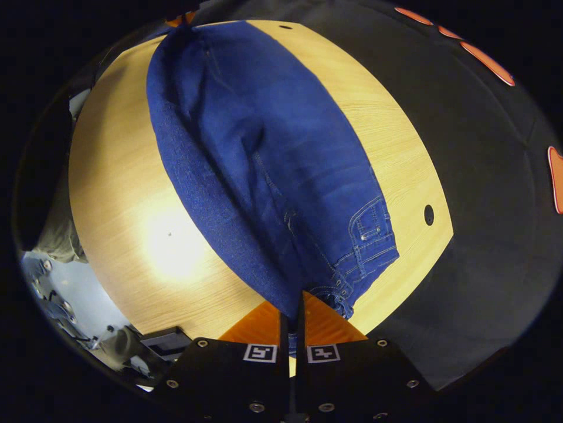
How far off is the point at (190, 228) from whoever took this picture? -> 182 millimetres
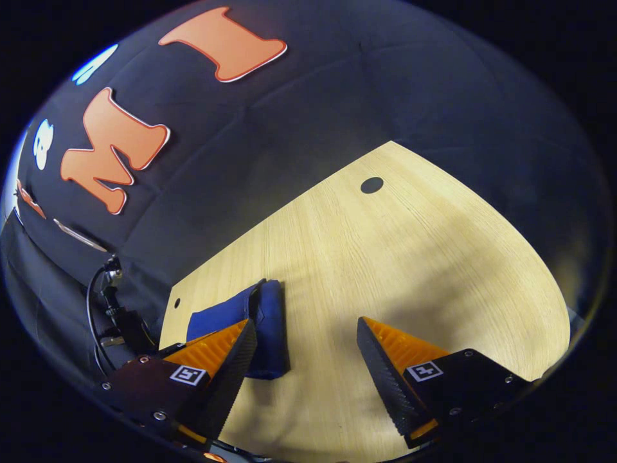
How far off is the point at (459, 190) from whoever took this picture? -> 287 millimetres
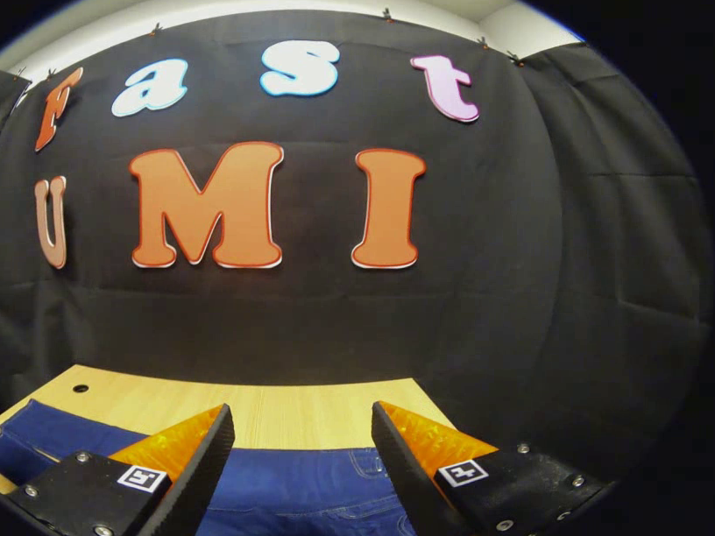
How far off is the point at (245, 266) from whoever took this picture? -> 579 millimetres
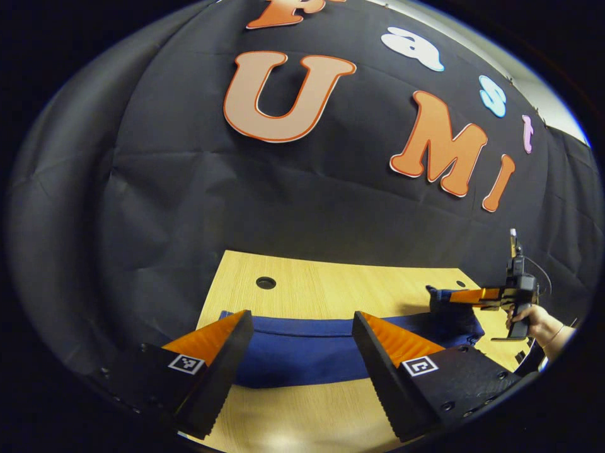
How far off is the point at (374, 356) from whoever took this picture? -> 84 millimetres
